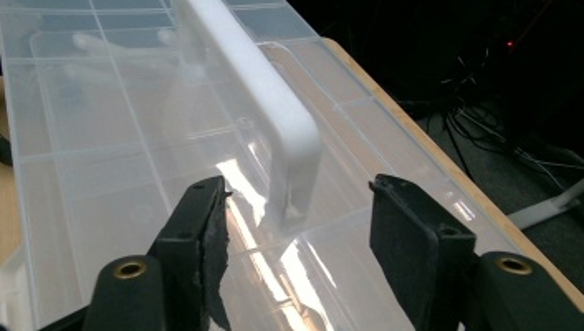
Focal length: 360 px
**Question:** Distance of the point at column 528, row 9 from the lens?
**Answer:** 1.64 m

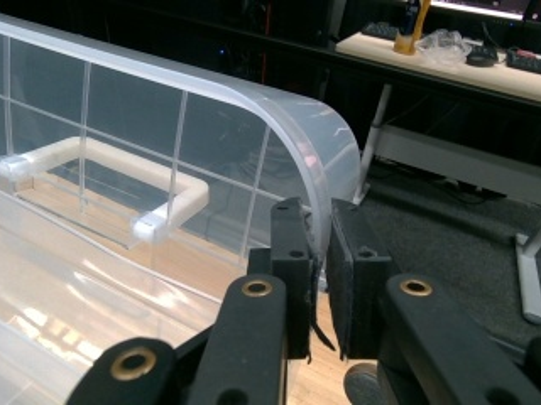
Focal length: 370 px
**Question:** Distance of the point at column 399, row 186 from the lens?
**Answer:** 1.83 m

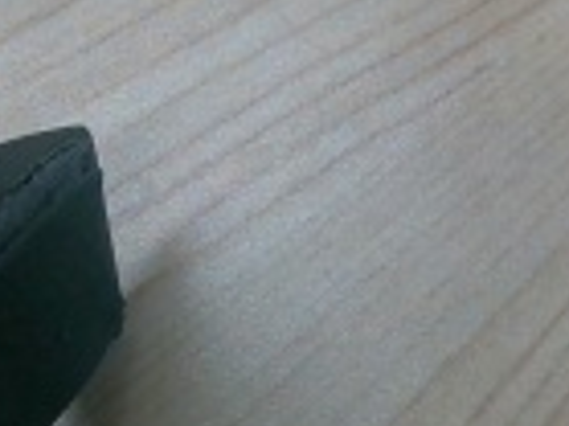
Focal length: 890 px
**Question:** Distance of the point at column 517, row 153 from the lens?
**Answer:** 0.10 m

